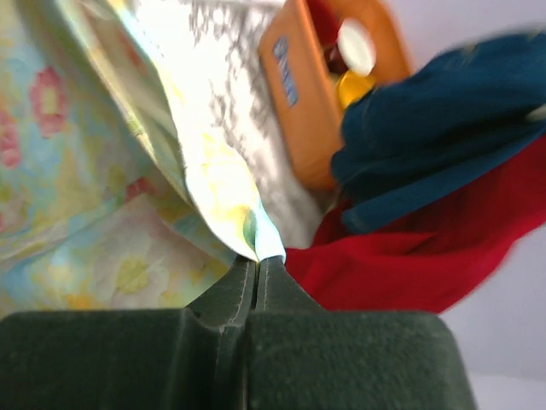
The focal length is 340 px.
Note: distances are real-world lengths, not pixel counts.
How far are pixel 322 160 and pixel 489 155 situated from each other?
1.042 ft

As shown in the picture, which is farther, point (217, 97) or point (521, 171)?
point (217, 97)

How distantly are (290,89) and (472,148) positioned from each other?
381 mm

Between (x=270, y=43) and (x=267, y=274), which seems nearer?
(x=267, y=274)

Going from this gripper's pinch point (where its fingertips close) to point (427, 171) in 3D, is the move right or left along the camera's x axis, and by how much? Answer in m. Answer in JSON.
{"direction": "right", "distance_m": 0.147}

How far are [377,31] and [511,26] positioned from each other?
0.24 m

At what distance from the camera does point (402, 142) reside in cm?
32.6

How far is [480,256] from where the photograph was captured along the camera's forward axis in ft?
0.97

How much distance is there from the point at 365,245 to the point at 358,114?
0.488 ft

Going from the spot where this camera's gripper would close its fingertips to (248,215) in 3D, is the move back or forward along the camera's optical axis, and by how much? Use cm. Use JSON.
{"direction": "back", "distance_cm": 2.9}

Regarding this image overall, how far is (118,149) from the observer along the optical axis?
19.6 cm

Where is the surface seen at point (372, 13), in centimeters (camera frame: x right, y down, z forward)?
(20.5, -40.8, 70.0)

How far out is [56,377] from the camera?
0.100ft

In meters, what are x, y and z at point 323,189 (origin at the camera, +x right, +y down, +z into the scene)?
(0.092, -0.034, 0.641)

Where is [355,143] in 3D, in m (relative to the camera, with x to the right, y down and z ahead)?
(0.090, -0.071, 0.375)

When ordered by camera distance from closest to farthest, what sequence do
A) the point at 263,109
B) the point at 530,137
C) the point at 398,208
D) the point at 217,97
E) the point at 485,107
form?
the point at 530,137
the point at 485,107
the point at 398,208
the point at 217,97
the point at 263,109

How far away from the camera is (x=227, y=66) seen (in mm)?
627

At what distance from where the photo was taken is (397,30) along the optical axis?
2.268 ft

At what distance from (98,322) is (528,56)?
0.42m

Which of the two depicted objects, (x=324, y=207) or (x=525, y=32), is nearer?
(x=525, y=32)

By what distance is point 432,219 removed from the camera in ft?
1.13

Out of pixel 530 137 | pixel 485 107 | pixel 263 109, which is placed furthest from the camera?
pixel 263 109

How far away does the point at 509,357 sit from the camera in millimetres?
695

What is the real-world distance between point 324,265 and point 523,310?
56.3 centimetres

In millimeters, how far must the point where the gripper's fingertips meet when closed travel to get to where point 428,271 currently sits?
210

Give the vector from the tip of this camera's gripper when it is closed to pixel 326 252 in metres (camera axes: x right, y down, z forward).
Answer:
(0.058, 0.027, 0.196)

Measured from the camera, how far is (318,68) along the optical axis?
1.694ft
